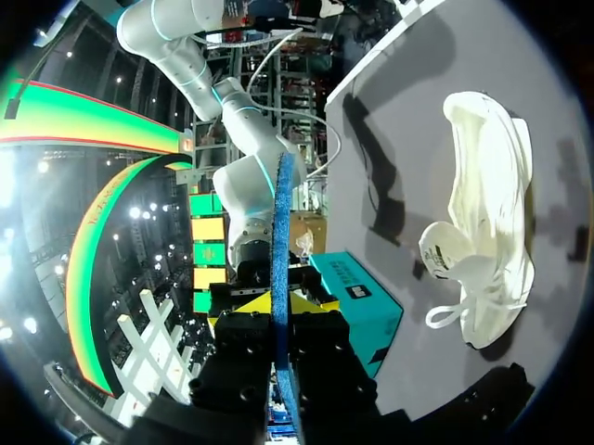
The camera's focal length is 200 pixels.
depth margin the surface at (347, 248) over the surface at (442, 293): 44 centimetres
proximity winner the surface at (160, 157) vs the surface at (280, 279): the surface at (280, 279)
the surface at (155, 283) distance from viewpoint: 522 centimetres
